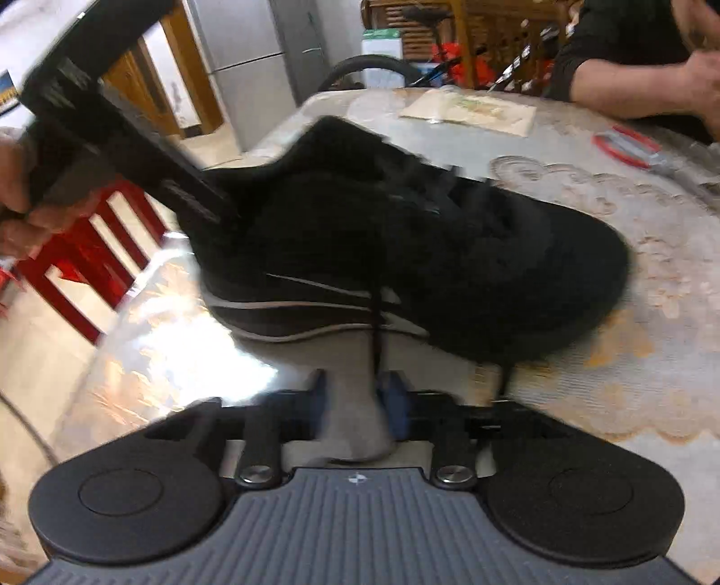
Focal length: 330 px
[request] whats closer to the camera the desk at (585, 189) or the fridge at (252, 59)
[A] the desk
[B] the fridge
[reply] A
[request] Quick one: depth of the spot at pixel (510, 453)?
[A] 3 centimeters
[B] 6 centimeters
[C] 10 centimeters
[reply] B
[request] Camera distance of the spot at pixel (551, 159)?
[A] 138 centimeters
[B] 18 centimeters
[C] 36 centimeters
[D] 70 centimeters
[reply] C
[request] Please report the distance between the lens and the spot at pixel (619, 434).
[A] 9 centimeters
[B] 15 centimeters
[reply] B
